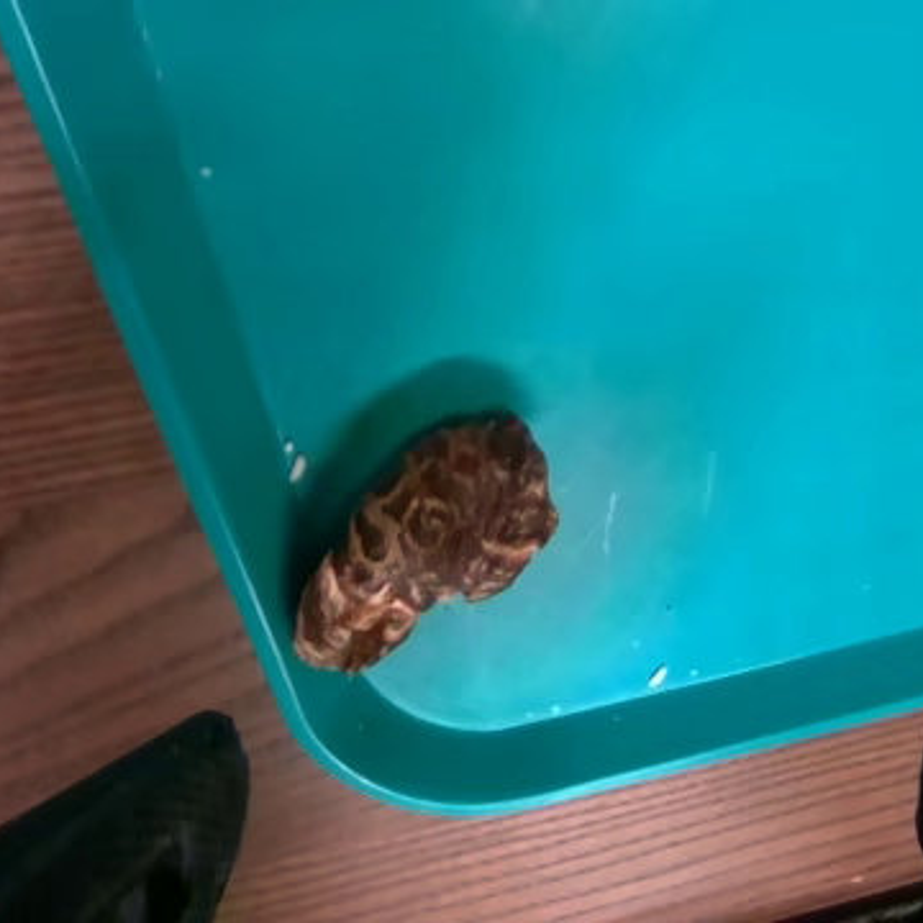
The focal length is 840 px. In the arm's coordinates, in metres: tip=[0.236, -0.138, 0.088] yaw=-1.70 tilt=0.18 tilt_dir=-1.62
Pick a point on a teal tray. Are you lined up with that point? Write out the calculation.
Teal tray: pixel (860, 257)
Where the gripper would land: (514, 486)
Gap right in the image ≈ 0.079 m
Gap up in the image ≈ 0.035 m
Image right, in the arm's axes = (cos(yaw), sin(yaw)) = (cos(-1.70), sin(-1.70)) = (-0.129, -0.992)
Image up, in the arm's axes = (-sin(yaw), cos(yaw)) = (0.992, -0.129)
Move = gap right * image right + gap up * image up = 0.079 * (-0.129, -0.992) + 0.035 * (0.992, -0.129) = (0.025, -0.083) m
New position = tip + move = (0.236, -0.138) + (0.025, -0.083) = (0.261, -0.221) m
Length of the move = sqrt(0.025^2 + (-0.083)^2) = 0.087 m
Lined up (within 0.02 m)? 0.087 >= 0.02, so no
